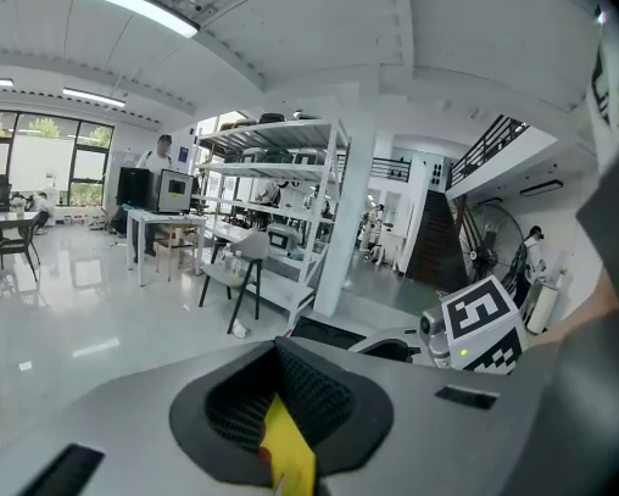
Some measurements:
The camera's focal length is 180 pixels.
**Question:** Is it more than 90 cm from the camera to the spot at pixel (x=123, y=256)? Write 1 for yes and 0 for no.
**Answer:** 1

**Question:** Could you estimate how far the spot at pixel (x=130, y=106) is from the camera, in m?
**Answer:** Its depth is about 2.413 m.

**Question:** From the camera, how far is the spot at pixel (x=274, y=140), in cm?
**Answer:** It's 208.7 cm away.

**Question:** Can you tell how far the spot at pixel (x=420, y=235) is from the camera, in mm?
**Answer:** I'd estimate 3386 mm.

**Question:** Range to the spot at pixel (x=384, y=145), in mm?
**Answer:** 7183 mm, roughly.

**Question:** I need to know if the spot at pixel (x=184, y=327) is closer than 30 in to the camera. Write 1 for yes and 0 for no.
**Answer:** 0

